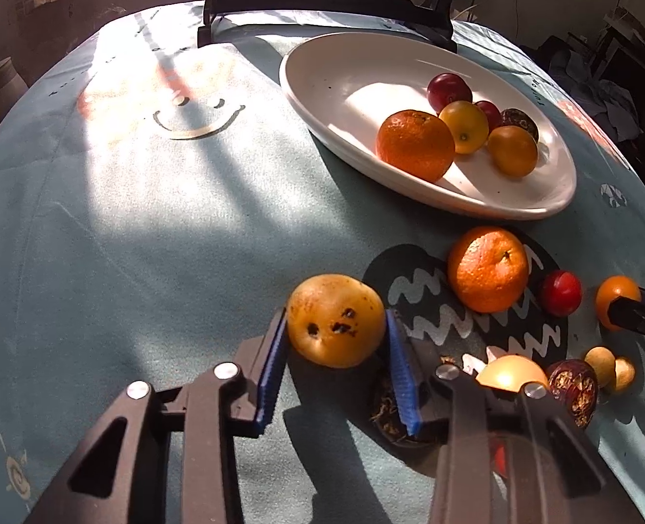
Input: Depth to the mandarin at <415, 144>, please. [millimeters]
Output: roughly 144 millimeters
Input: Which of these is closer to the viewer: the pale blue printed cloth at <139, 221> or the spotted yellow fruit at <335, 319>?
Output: the spotted yellow fruit
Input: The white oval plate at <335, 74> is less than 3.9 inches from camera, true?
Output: no
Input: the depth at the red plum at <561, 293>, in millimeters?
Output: roughly 133 millimeters
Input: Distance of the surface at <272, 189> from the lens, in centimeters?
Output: roughly 16.7 centimeters
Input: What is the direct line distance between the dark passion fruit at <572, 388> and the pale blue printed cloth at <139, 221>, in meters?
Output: roughly 0.243 meters
